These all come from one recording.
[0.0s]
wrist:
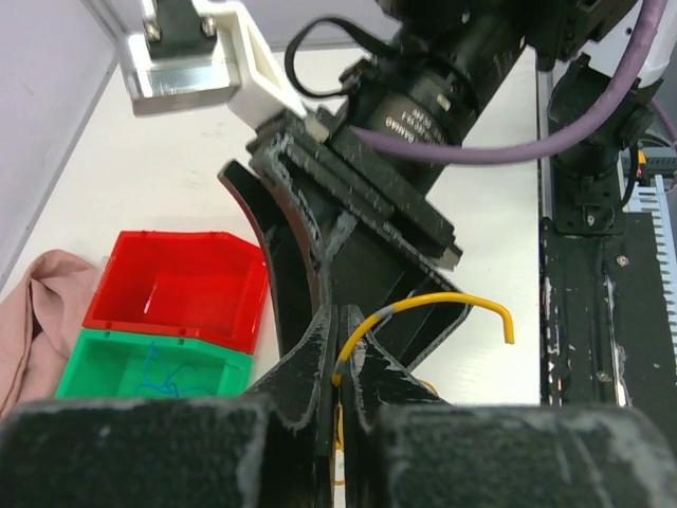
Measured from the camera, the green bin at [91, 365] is 490 millimetres away.
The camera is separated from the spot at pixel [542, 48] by 221 millimetres.
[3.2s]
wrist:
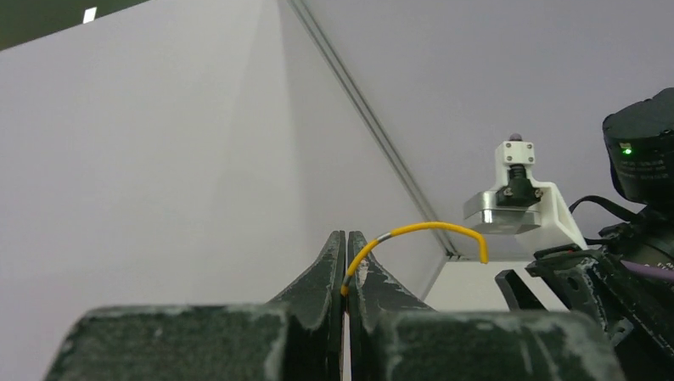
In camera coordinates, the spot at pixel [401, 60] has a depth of 845 millimetres.
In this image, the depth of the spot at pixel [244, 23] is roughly 799 millimetres.
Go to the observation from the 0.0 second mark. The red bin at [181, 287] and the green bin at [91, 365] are 134 millimetres apart.
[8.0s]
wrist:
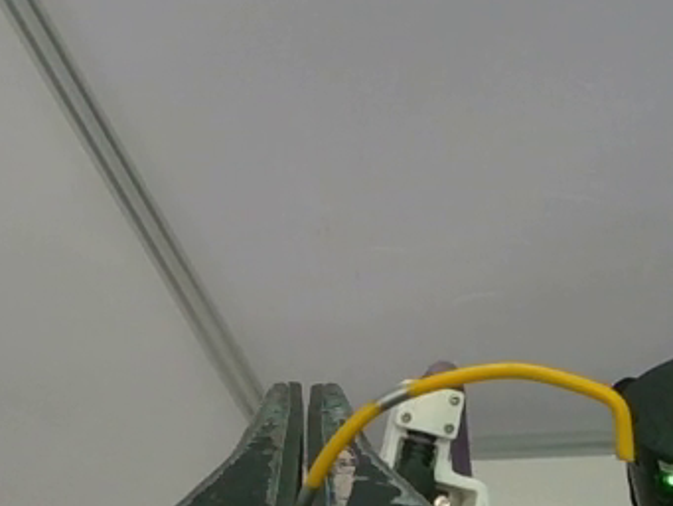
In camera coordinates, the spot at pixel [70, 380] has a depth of 887 millimetres.
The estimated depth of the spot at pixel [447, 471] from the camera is 266 millimetres.
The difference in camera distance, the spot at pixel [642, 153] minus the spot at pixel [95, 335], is -147 millimetres.
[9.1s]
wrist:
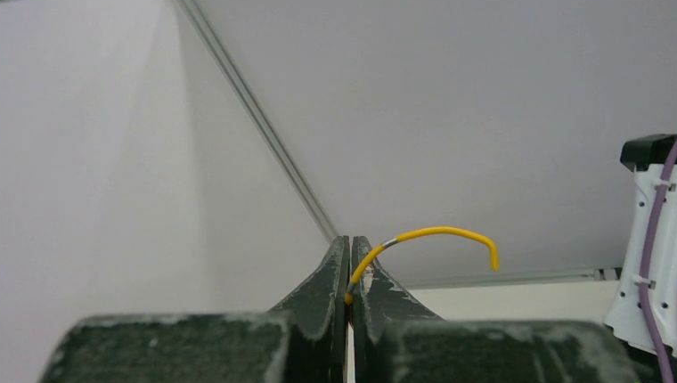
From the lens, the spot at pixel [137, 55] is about 742 millimetres away.
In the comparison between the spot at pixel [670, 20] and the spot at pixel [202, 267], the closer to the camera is the spot at pixel [670, 20].
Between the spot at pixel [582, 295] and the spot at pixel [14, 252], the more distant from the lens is the spot at pixel [582, 295].
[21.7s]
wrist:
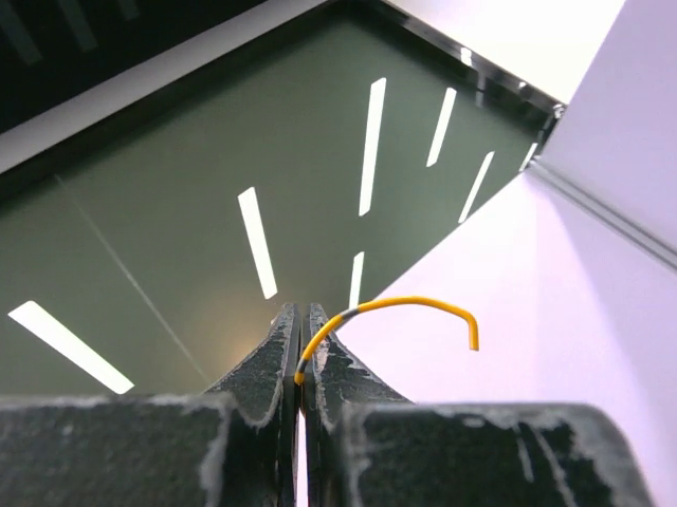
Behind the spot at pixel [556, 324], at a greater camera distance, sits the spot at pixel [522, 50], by 575 millimetres.
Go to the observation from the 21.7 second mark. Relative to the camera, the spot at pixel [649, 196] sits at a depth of 856 millimetres.
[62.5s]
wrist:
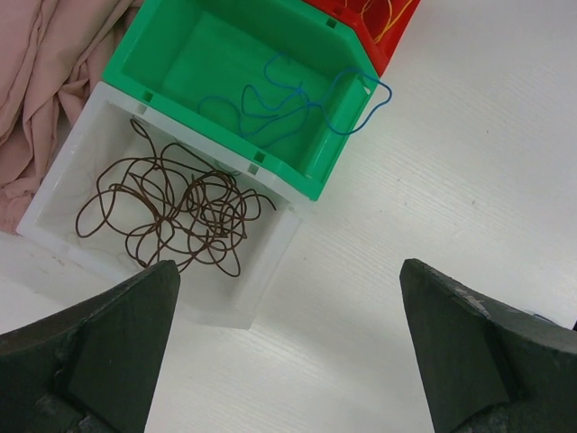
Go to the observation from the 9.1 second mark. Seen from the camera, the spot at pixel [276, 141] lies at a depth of 989 millimetres.
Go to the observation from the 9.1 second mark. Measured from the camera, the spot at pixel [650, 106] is 621 millimetres away.
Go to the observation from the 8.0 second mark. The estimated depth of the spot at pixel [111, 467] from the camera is 917 millimetres.
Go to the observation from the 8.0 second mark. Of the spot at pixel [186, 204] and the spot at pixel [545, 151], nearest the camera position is the spot at pixel [545, 151].
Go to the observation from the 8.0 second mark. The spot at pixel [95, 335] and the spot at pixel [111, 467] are 146 millimetres apart.
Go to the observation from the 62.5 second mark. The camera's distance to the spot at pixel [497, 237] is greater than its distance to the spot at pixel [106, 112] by 91 millimetres.
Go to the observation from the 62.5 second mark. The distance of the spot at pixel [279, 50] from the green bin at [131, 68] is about 132 millimetres.
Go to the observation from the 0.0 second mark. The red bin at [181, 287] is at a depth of 577 millimetres.
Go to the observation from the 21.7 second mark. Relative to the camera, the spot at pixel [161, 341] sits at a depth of 920 millimetres.
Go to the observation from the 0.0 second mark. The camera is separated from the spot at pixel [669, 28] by 357 millimetres.
